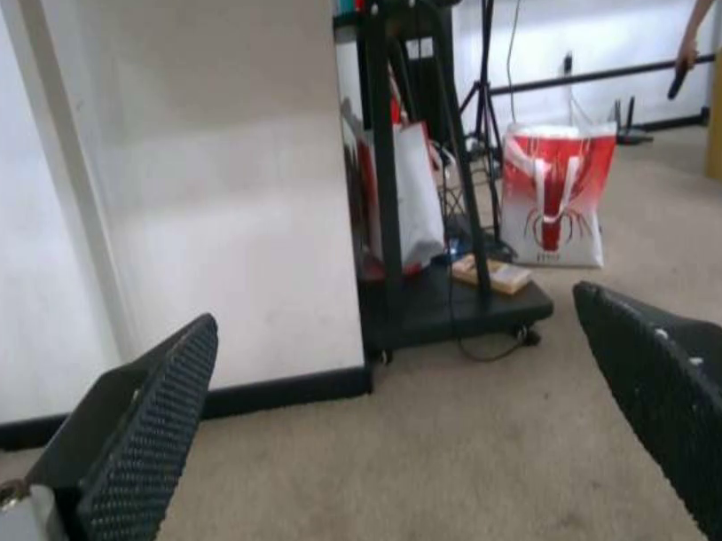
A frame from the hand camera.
Could you tell me how far apart point (639, 416) and point (583, 491) really are?
About 64.2 cm
Which is more close to camera, point (583, 491) or point (511, 294)?
Point (583, 491)
How much distance separates the camera from point (639, 416)?
About 9.3 cm
What distance separates the black cart at (427, 305) from the camera?
About 101.2 cm
